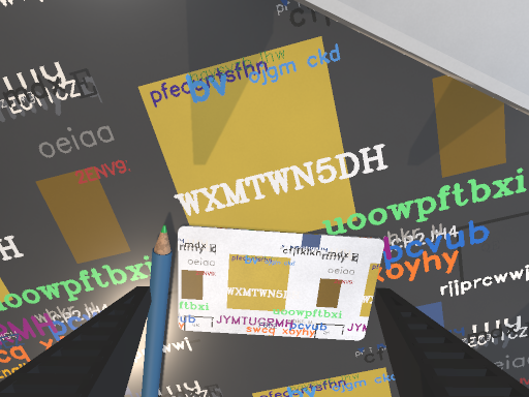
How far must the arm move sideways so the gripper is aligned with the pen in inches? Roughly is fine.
Around 2 in to the left.
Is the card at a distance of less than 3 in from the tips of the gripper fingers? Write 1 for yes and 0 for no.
1
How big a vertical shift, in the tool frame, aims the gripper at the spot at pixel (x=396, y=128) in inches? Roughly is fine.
2 in up.
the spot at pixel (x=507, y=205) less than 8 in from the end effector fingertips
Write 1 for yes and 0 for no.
1
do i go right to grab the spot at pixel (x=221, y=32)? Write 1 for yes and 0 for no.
0
